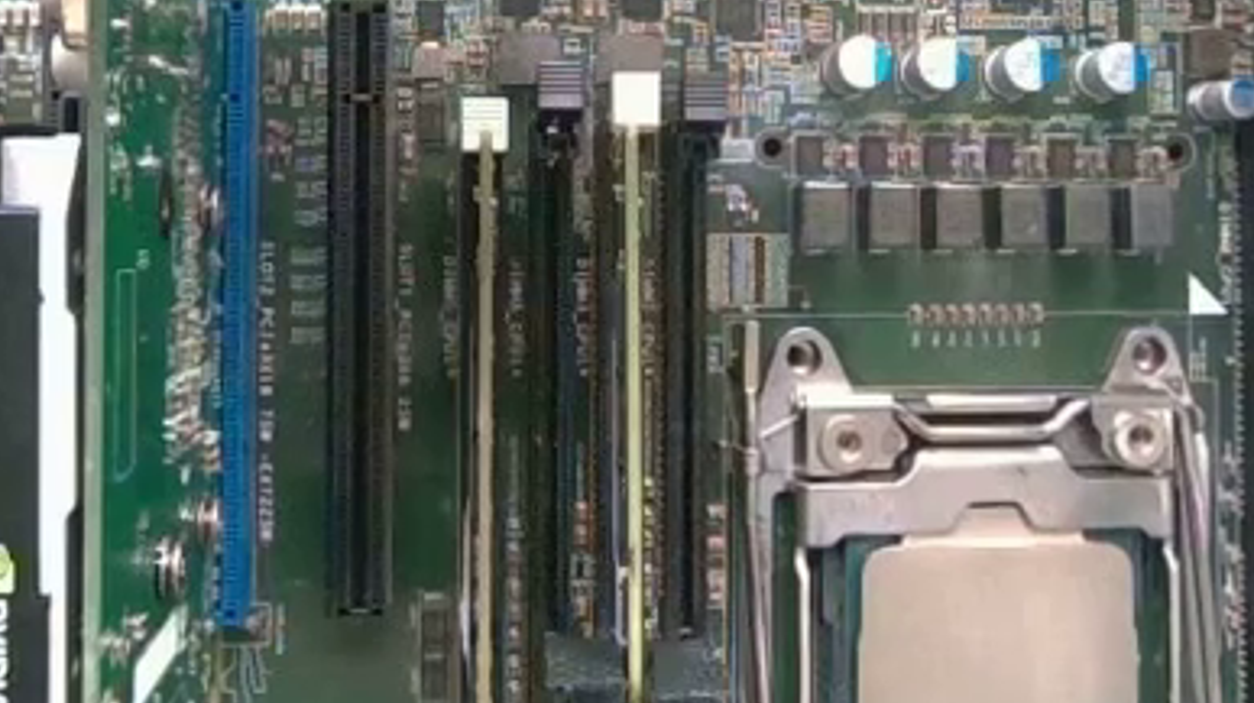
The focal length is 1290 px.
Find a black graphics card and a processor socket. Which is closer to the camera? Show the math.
Black graphics card: pixel (8, 513), depth ≈ 12.2 cm
Processor socket: pixel (1009, 652), depth ≈ 19.3 cm
Comparison: 12.2 < 19.3
Closer: black graphics card
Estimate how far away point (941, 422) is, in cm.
19.6
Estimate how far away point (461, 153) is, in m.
0.196
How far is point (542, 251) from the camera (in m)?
0.194
